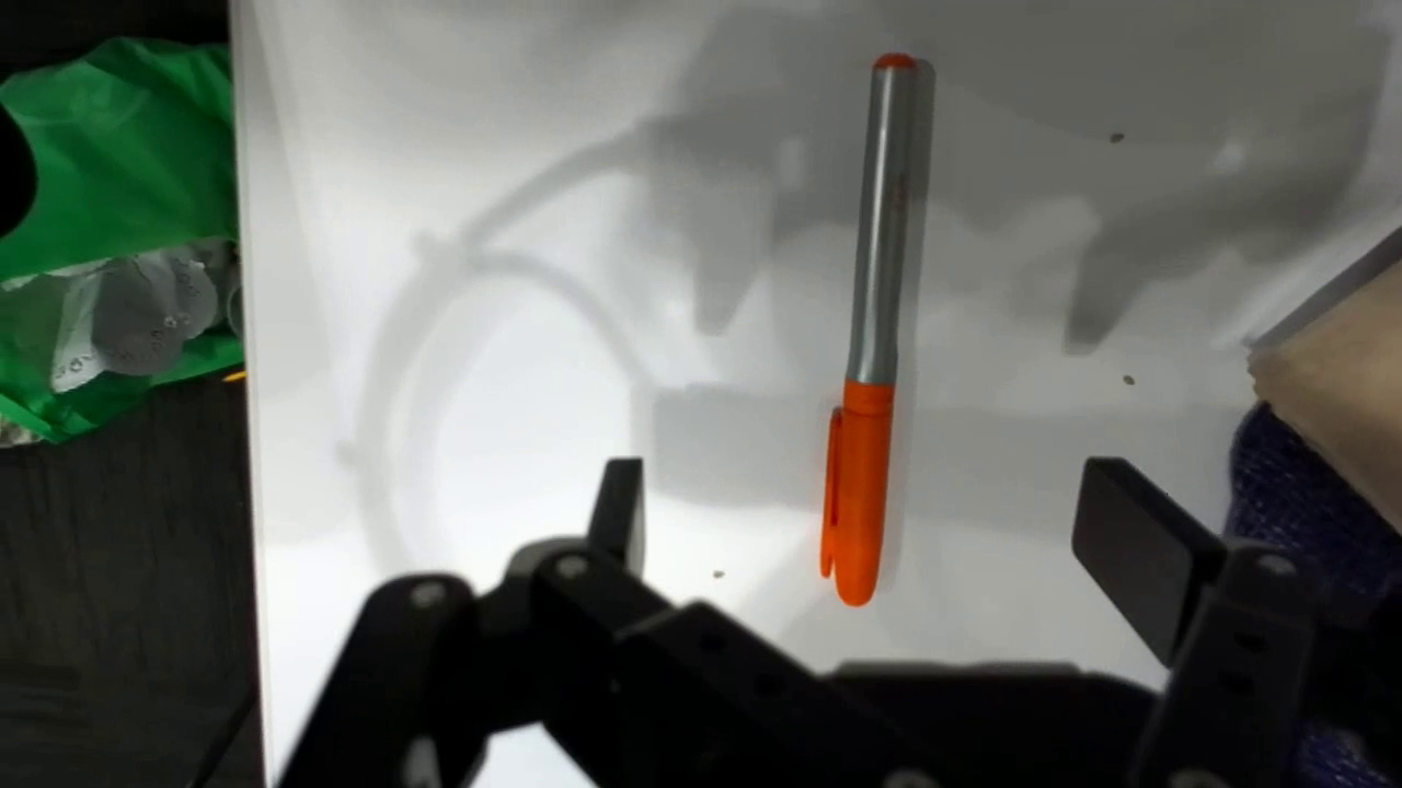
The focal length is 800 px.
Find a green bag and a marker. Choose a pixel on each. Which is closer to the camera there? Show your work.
Green bag: pixel (122, 164), depth ~ 77.8 cm
Marker: pixel (873, 339), depth ~ 20.1 cm
Comparison: 20.1 < 77.8
Answer: marker
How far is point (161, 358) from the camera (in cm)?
86.3
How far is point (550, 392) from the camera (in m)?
0.21
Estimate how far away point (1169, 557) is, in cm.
12.8
